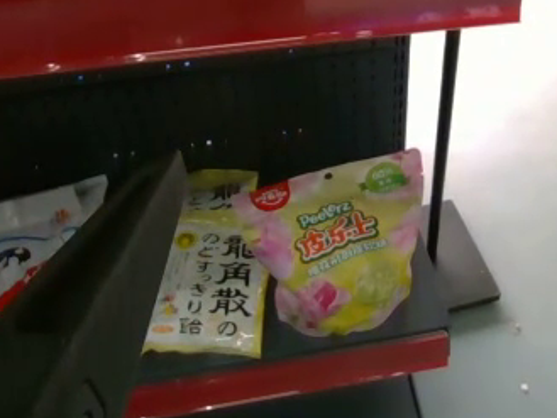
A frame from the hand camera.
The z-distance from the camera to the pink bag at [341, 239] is 533 millimetres.
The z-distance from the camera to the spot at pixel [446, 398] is 982 millimetres.
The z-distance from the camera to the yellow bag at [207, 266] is 659 millimetres.
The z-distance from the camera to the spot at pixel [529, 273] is 1121 millimetres.
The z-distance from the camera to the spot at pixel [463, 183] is 1298 millimetres.
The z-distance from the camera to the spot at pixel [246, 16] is 283 millimetres.
